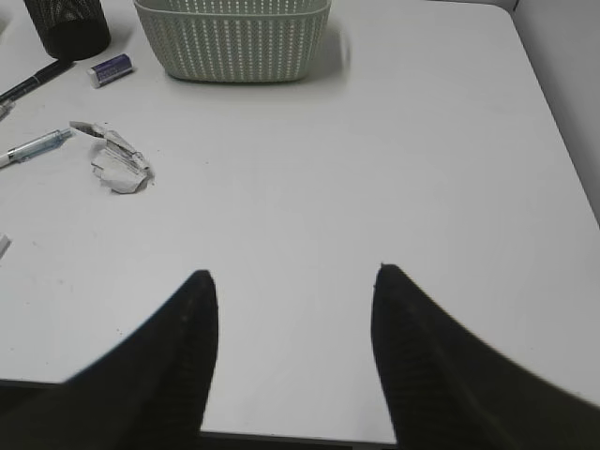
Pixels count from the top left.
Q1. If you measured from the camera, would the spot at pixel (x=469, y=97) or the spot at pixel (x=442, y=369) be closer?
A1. the spot at pixel (x=442, y=369)

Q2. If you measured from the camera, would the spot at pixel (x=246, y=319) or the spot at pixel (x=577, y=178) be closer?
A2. the spot at pixel (x=246, y=319)

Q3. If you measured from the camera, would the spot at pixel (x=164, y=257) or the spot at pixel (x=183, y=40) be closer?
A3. the spot at pixel (x=164, y=257)

